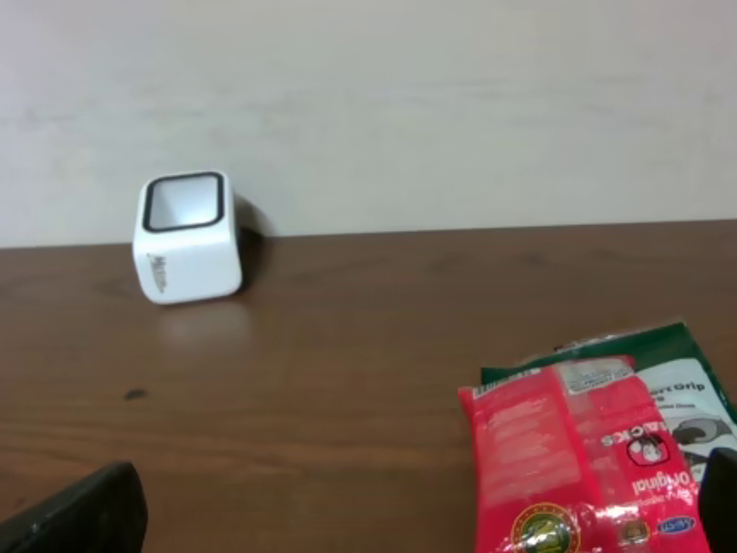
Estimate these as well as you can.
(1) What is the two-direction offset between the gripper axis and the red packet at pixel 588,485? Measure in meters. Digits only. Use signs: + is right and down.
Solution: [0.077, 0.103]
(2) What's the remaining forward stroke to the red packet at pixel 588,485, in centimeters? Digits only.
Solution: 11.7
